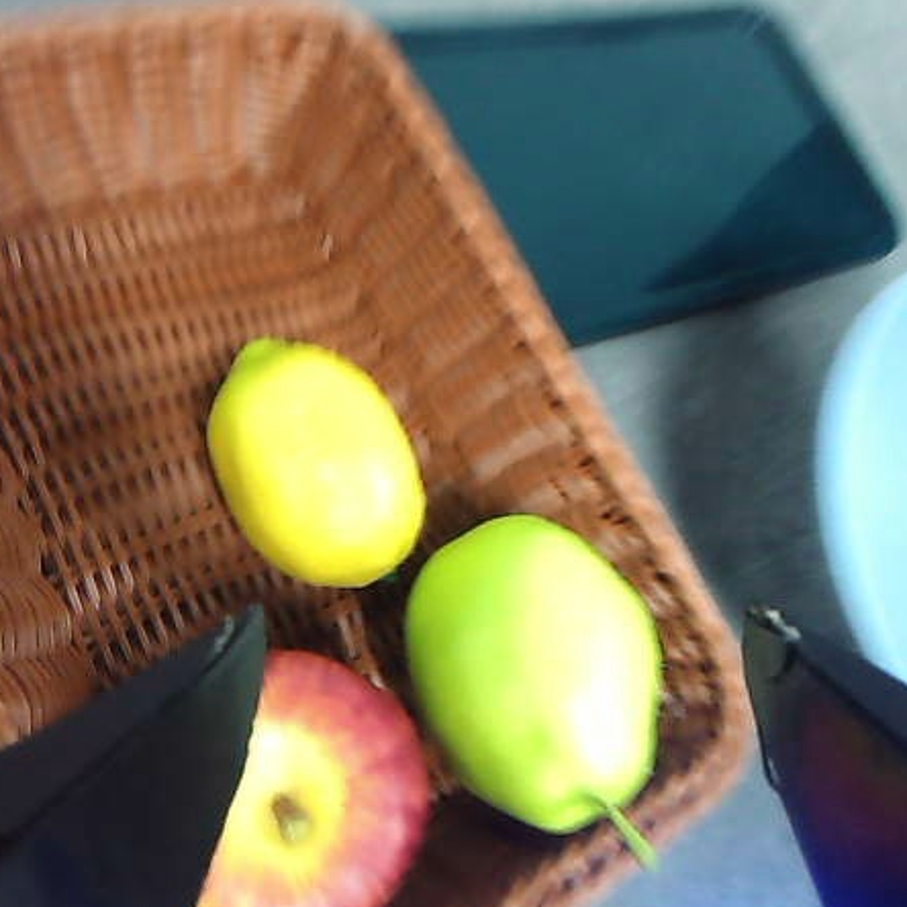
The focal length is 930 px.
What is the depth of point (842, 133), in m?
0.492
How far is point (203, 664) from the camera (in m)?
0.110
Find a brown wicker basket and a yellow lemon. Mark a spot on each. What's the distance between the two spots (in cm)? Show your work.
Brown wicker basket: at (25, 244), depth ~ 30.1 cm
Yellow lemon: at (313, 462), depth ~ 25.4 cm
Difference in the image plane ~ 12.4 cm
Depth difference = 30.1 - 25.4 = 4.7 cm
Distance = sqrt(difference in the image plane**2 + depth difference**2) = sqrt(12.4**2 + 4.7**2) = 13.3 cm
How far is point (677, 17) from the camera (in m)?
0.475
